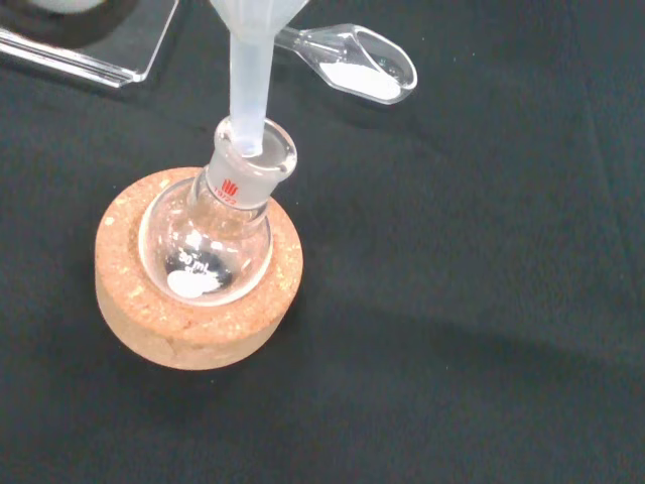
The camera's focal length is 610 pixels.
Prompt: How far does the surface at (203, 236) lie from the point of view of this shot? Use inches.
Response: 8.4 in

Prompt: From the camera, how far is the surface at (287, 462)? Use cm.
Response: 23.3 cm

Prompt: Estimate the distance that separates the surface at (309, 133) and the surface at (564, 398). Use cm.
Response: 18.0 cm

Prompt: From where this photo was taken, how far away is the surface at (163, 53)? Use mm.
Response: 321 mm

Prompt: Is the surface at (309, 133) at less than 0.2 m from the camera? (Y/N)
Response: N

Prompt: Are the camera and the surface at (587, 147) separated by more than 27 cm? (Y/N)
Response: Y

